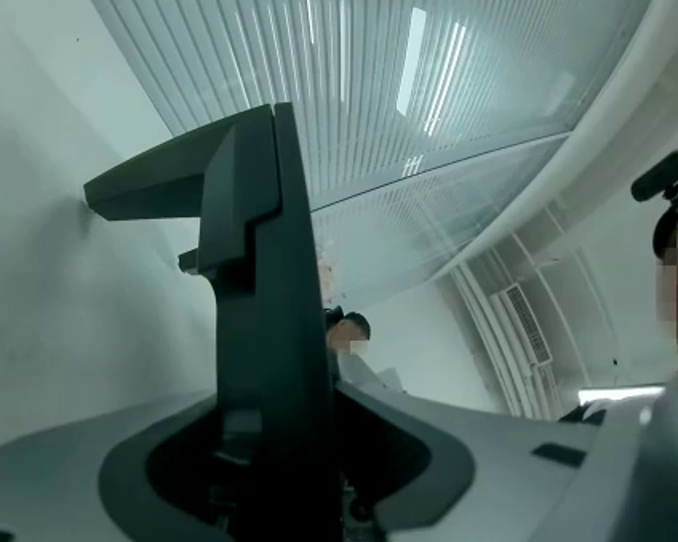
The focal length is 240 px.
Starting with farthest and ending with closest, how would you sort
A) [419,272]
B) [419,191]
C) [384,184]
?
[419,272] > [419,191] > [384,184]

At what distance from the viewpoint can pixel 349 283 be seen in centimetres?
155.3

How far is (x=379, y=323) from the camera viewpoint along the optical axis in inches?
107.48

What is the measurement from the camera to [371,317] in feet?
8.977

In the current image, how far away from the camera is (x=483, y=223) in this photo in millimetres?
1646

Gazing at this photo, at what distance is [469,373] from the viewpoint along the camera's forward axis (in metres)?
2.742

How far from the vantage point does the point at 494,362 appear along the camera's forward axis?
2488 millimetres

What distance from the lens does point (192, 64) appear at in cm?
21.8

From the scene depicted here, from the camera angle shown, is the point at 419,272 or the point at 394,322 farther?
the point at 394,322

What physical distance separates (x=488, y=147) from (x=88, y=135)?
1.012 metres

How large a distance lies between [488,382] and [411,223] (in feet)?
9.064

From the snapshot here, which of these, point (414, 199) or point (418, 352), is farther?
point (418, 352)

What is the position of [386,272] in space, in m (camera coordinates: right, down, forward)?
(0.329, 0.012, 1.707)

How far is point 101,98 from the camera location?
0.106 m

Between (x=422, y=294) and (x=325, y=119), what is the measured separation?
2.789 m

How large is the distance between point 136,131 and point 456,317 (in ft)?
10.796

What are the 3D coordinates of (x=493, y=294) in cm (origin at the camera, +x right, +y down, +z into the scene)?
(166.4, 25.5, 248.9)

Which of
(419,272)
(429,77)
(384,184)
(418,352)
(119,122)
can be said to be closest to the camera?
(119,122)

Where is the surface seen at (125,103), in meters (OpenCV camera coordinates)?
(-0.195, -0.166, 0.144)

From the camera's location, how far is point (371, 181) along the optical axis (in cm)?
66.0

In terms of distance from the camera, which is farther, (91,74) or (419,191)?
(419,191)

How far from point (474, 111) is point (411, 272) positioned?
1.629 metres

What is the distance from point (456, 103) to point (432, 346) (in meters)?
2.707
